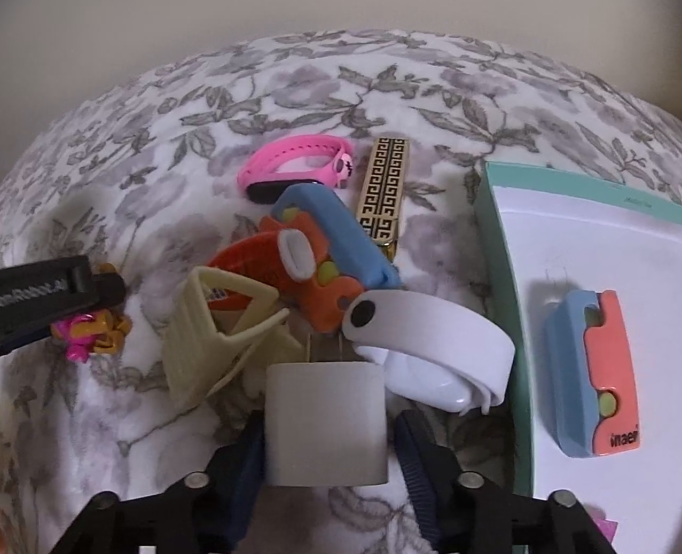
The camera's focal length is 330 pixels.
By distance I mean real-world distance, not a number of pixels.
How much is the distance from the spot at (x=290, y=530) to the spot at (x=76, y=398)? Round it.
~14 centimeters
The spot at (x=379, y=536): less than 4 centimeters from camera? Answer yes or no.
no
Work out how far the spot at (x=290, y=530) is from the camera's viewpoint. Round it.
~10 centimeters
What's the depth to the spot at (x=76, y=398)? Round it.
~14 centimeters
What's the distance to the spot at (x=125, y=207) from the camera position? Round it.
~21 centimeters
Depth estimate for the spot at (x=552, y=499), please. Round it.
~6 centimeters
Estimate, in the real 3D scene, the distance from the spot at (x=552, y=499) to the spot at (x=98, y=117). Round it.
~59 centimeters
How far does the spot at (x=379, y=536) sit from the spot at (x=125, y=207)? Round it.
~26 centimeters
